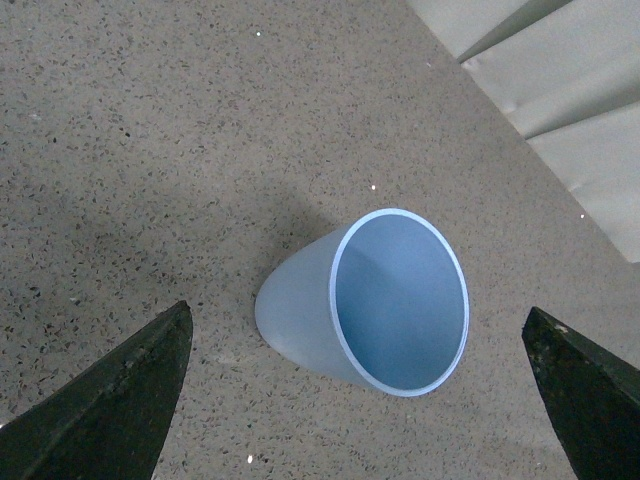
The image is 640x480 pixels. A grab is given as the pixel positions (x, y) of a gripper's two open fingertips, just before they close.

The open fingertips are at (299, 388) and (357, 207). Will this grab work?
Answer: Yes

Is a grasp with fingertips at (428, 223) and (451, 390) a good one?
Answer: No

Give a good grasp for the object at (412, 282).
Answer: [[349, 212], [379, 404]]

